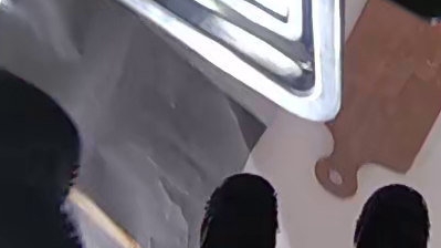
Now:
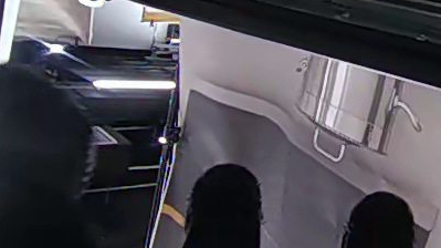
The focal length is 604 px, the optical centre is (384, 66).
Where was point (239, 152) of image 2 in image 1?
[76, 20]
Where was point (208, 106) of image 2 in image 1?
out of view
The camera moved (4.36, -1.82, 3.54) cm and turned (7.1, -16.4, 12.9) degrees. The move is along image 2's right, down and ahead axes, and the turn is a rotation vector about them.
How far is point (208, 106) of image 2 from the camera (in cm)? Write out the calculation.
Match in image 1: out of view, so can't triangulate
Depth ≈ 102.7 cm
